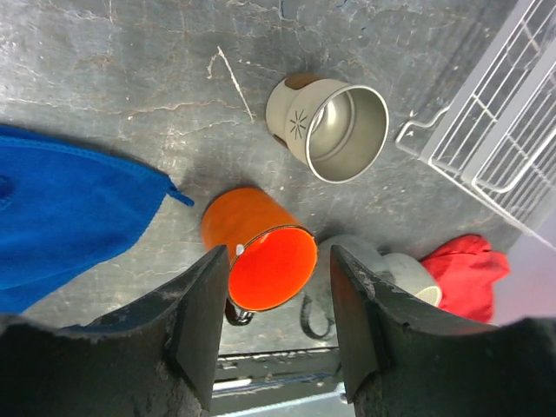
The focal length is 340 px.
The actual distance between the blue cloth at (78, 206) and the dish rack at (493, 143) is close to 366 mm.
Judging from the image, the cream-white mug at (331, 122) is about 104 mm long.
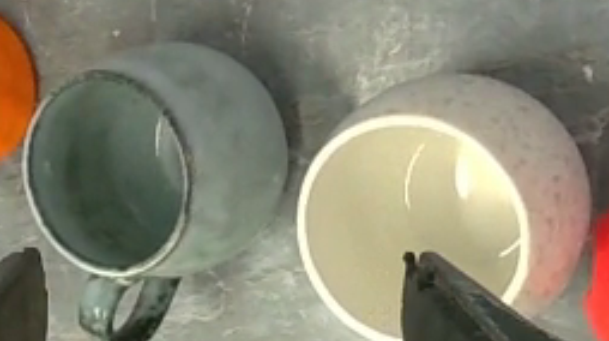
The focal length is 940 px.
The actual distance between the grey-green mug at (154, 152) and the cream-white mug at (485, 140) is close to 169 mm.
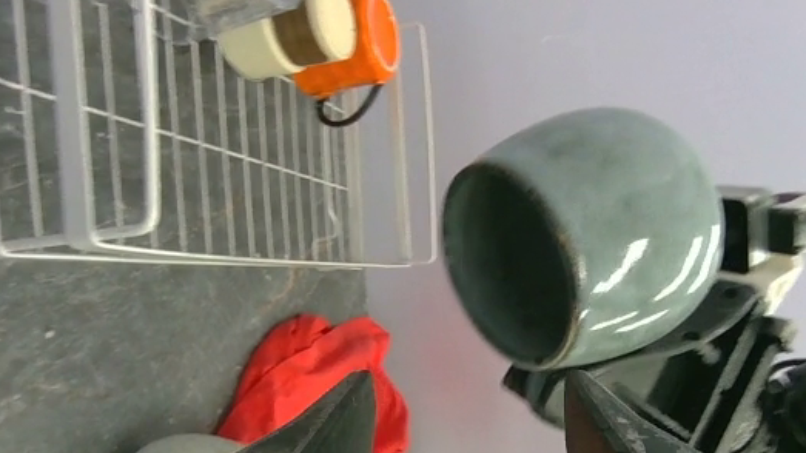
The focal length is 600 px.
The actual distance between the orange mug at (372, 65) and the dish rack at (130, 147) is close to 214 mm.
